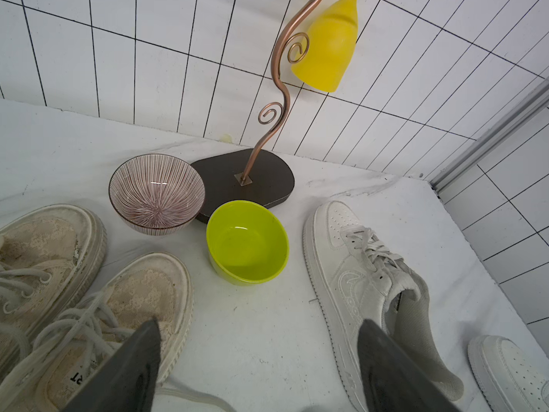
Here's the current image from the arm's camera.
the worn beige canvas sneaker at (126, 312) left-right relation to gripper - Left.
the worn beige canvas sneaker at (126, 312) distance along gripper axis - 0.101 m.
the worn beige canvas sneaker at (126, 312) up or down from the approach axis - Down.
